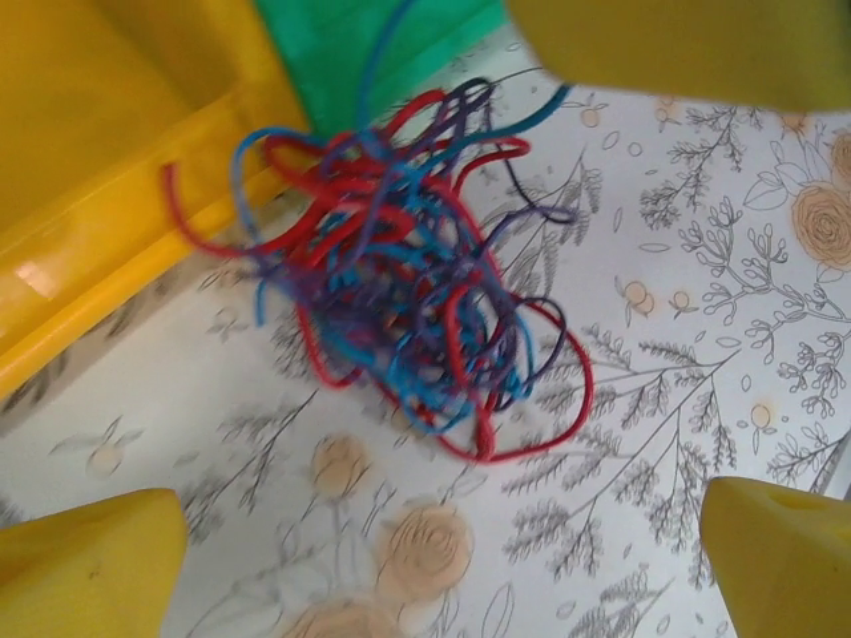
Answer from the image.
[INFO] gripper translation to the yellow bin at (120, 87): 101 millimetres left, 67 millimetres up, 110 millimetres forward
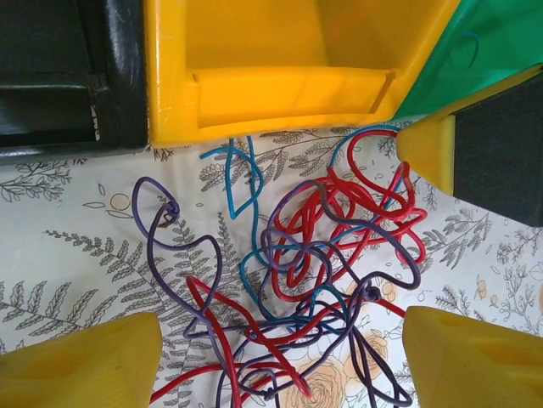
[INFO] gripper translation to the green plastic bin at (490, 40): 145 millimetres right, 75 millimetres up, 180 millimetres forward
